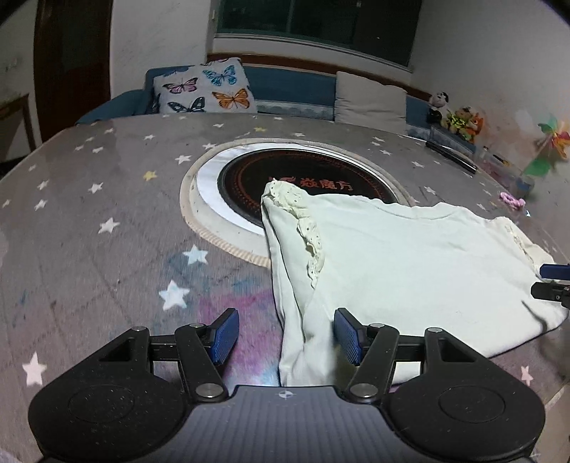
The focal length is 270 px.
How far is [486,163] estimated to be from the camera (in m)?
1.289

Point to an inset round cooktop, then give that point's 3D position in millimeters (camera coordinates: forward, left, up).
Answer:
(303, 178), at (349, -20, 96)

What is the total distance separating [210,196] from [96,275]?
153 mm

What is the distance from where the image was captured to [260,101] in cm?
167.0

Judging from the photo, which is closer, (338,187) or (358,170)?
(338,187)

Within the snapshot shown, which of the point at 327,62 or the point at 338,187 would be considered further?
the point at 327,62

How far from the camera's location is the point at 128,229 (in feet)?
0.729

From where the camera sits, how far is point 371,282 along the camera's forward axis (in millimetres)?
202

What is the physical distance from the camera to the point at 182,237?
0.226 m

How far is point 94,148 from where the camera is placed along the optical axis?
1.184 ft

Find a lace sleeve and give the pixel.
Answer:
(303, 221)

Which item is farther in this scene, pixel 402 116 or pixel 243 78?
pixel 402 116

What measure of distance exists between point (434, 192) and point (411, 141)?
32.3 centimetres

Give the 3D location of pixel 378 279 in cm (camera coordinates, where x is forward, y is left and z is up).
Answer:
(20.6, -7.3, -2.4)

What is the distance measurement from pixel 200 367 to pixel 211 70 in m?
1.813

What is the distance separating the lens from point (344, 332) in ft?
0.423

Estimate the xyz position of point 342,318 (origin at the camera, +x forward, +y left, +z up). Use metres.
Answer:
(0.135, -0.029, -0.036)

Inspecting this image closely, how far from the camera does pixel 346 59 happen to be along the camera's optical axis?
2084 mm

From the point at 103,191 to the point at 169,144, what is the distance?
161 mm
